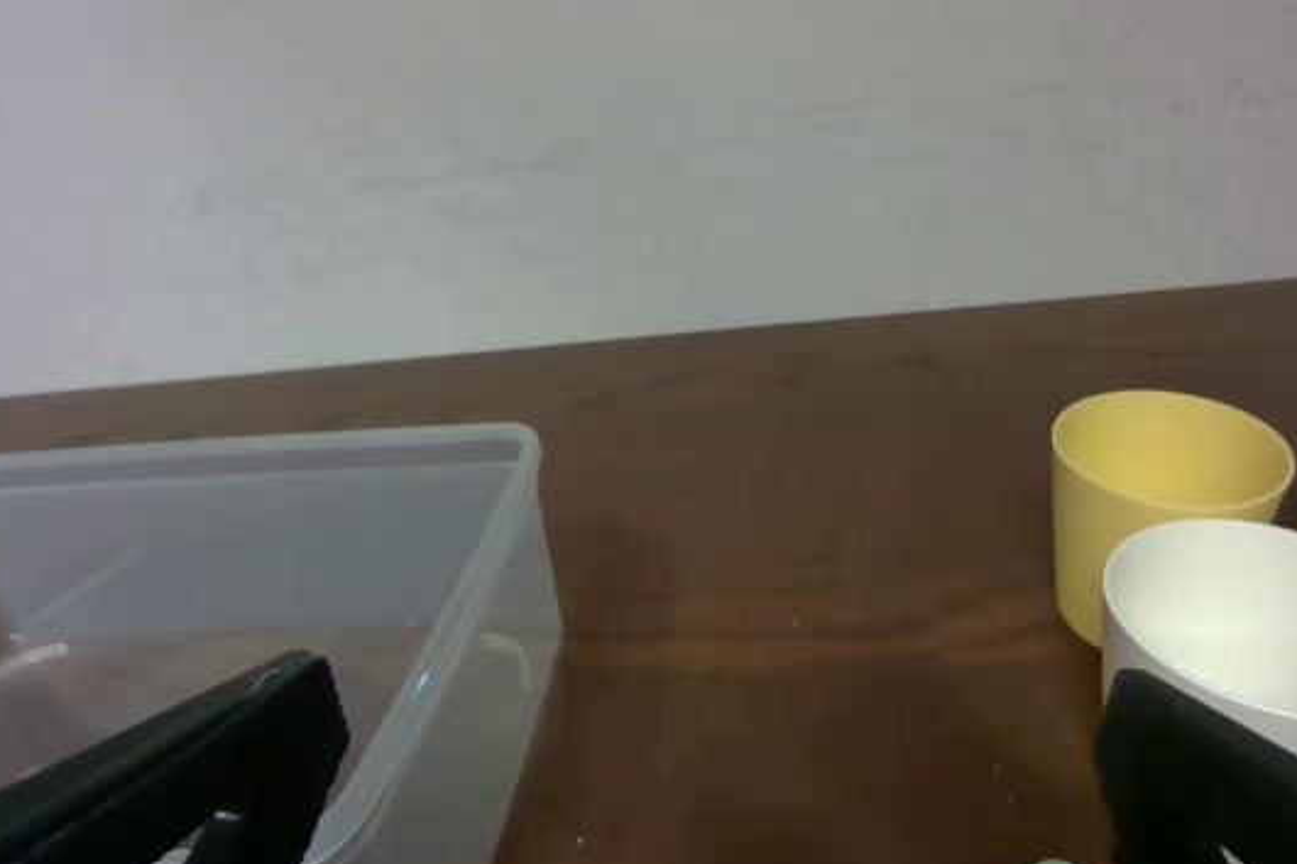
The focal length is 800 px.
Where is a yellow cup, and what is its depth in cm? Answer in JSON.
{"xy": [1168, 456], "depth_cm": 29.7}
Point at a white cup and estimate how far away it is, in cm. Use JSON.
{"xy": [1256, 613], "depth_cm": 23.2}
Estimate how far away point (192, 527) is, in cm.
34.5
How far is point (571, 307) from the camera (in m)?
0.591
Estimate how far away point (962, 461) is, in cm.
42.4
